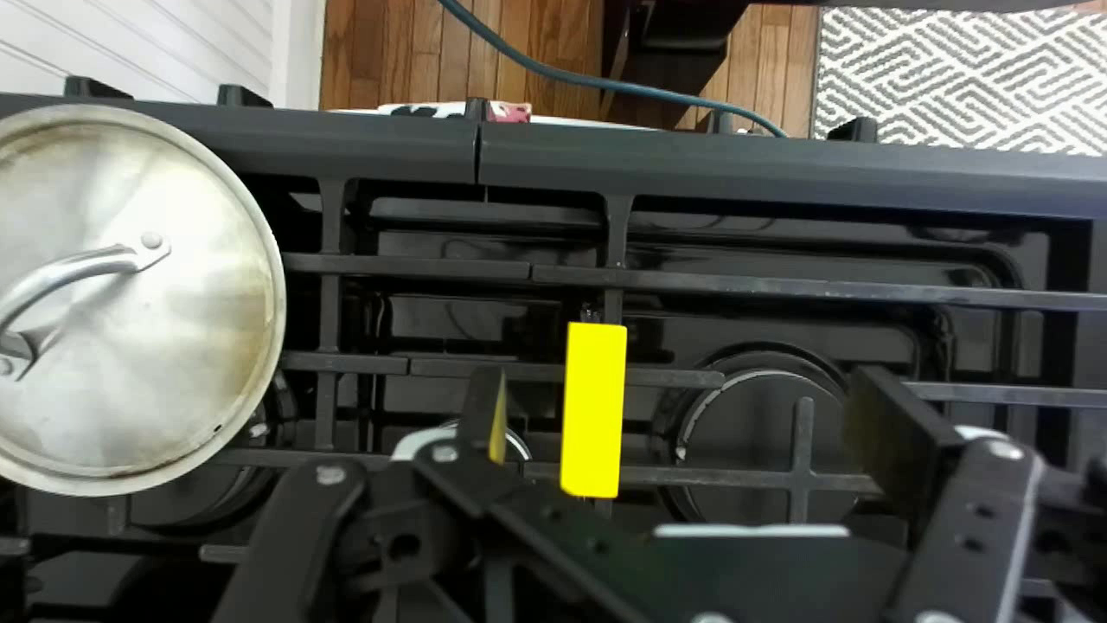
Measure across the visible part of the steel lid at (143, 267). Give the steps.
Real span ~ 18.4 cm
Edges: (143, 115), (143, 490)
Span in the image = 490 - 115 = 375 px
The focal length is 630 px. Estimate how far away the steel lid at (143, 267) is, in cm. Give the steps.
Distance = focal length * real span / span in the image = 630 * 18.4 / 375 = 30.9 cm
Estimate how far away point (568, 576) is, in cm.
8.0
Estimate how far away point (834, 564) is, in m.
0.09
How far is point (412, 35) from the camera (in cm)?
128.4
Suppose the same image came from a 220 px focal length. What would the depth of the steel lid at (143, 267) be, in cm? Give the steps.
Distance = focal length * real span / span in the image = 220 * 18.4 / 375 = 10.8 cm
